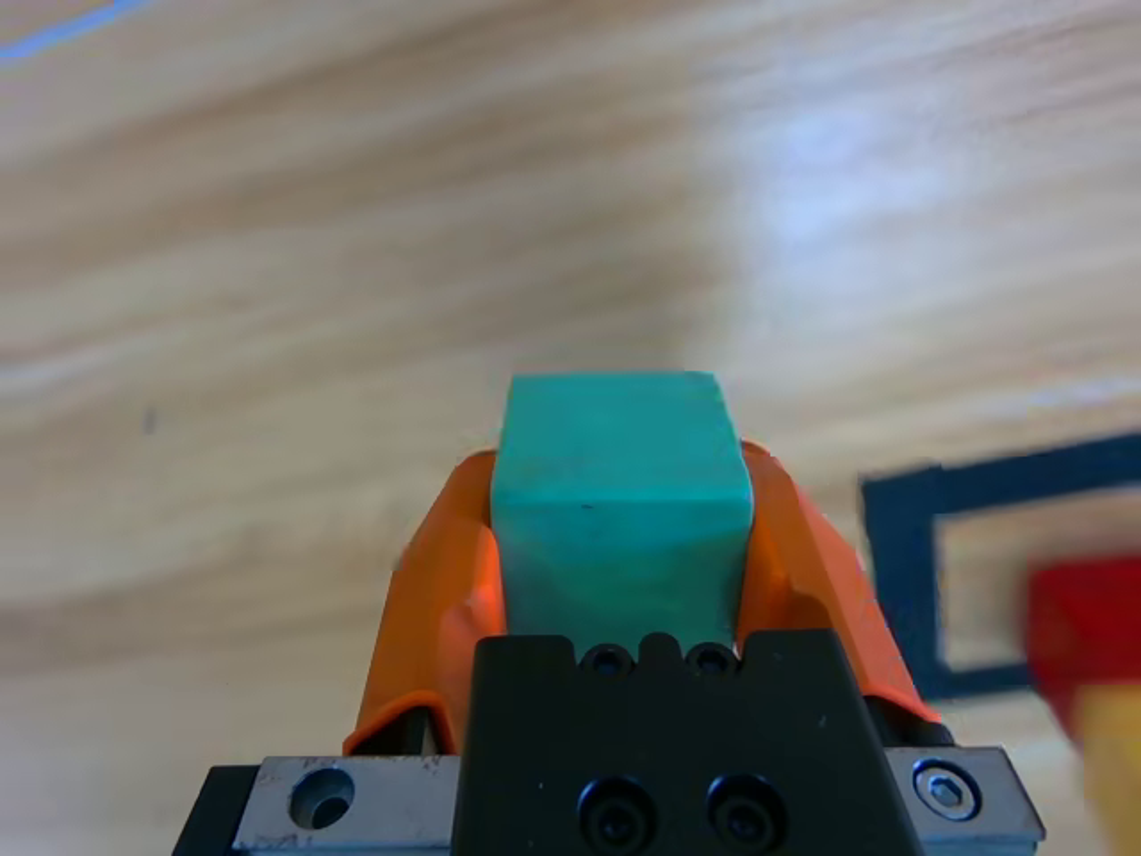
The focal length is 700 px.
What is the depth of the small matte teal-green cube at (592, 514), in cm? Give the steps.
Real size ≈ 3.9 cm
Edges: (492, 514), (753, 514)
Size in pixels = 753 − 492 = 261 px
Depth = focal length × real size / size in pixels = 700 × 3.9 / 261 = 10.5 cm
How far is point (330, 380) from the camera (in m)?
0.180
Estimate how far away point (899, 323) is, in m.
0.162
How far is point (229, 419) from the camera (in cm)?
18.8
